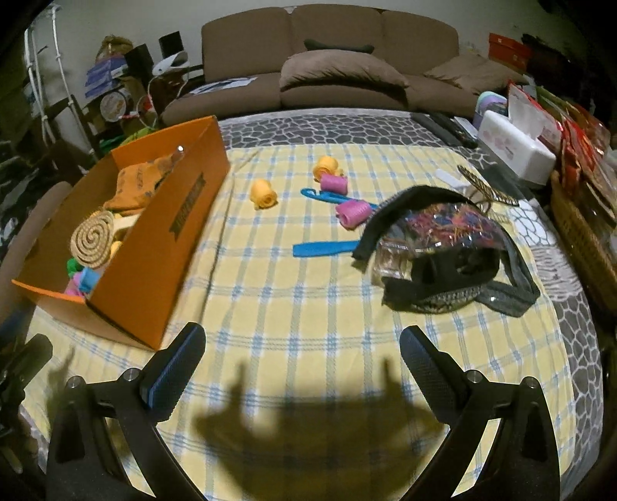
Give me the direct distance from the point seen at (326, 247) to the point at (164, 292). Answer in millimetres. ~161 millimetres
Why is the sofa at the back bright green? It isn't green; it's brown.
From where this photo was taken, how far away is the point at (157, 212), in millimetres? ~174 millimetres
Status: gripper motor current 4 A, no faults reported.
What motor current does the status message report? The reported gripper motor current is 4 A.
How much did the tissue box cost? Can't tell from the photo.
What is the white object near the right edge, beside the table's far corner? It is a tissue box with a tissue sticking out of the top.
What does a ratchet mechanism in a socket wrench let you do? It lets you keep turning a fastener in one direction without taking the wrench off between strokes.
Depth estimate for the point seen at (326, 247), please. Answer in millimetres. ~233 millimetres
